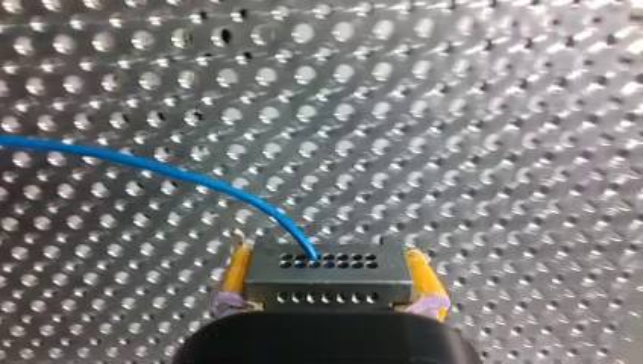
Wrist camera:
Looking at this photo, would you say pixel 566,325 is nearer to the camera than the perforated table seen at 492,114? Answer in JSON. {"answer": false}
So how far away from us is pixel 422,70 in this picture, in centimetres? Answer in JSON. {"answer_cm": 22.2}
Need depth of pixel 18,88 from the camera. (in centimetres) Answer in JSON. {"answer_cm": 22.9}
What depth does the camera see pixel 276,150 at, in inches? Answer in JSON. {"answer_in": 9.5}
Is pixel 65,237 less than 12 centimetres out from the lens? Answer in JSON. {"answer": false}
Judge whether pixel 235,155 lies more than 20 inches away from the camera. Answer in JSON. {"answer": false}
